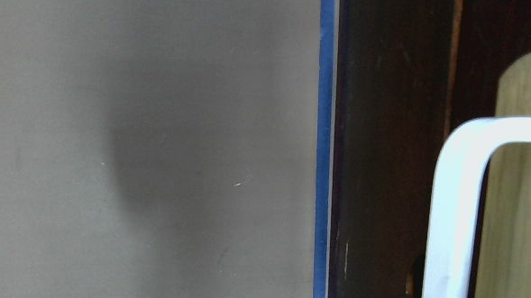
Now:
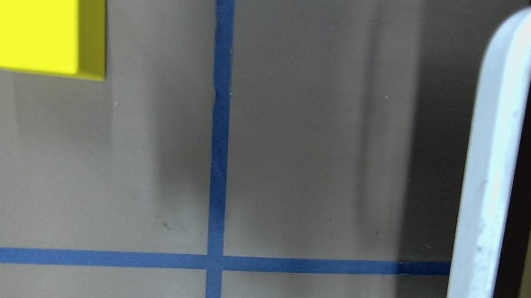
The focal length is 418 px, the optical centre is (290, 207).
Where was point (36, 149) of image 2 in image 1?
out of view
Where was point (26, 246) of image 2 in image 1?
out of view
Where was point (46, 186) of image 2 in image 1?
out of view
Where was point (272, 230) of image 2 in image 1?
out of view
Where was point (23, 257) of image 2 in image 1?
out of view
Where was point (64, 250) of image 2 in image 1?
out of view
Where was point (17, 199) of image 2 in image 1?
out of view
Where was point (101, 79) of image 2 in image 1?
out of view
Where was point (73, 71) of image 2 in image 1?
out of view
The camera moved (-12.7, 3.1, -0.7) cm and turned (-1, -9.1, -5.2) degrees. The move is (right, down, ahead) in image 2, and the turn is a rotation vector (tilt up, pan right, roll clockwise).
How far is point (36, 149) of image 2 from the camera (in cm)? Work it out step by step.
In image 1: out of view, so can't triangulate
Depth by eye: about 24.7 cm
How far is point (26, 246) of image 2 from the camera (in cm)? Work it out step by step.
In image 1: out of view, so can't triangulate
Depth by eye: about 25.8 cm
